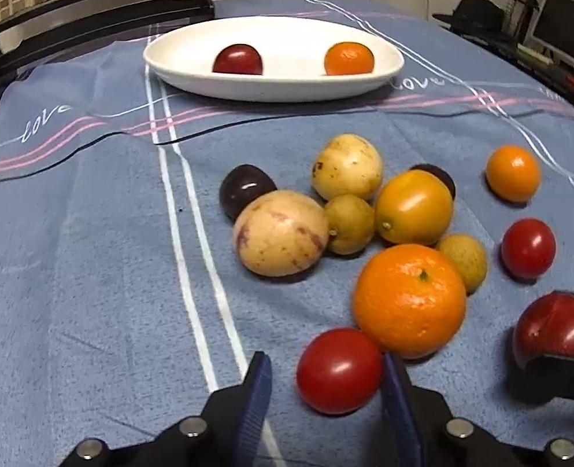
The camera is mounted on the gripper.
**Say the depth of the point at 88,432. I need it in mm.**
102

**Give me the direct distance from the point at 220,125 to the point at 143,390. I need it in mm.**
189

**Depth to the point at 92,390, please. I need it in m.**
0.11

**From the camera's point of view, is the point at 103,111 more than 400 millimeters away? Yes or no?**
no

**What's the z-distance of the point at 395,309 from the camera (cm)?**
11

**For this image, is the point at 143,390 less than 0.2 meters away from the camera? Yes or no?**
yes

